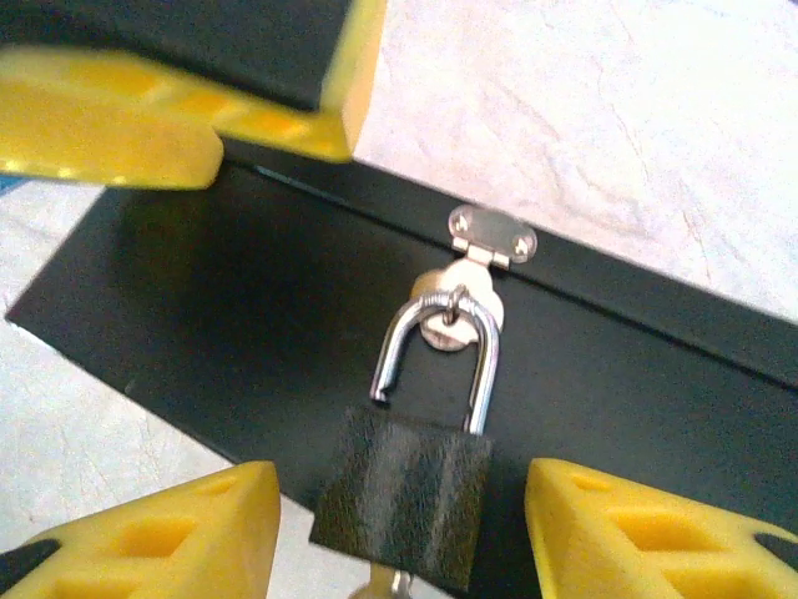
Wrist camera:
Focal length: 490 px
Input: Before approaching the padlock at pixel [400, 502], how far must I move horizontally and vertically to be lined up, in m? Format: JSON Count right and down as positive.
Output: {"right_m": 0.000, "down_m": 0.003}
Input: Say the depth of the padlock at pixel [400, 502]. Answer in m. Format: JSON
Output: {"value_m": 0.093}
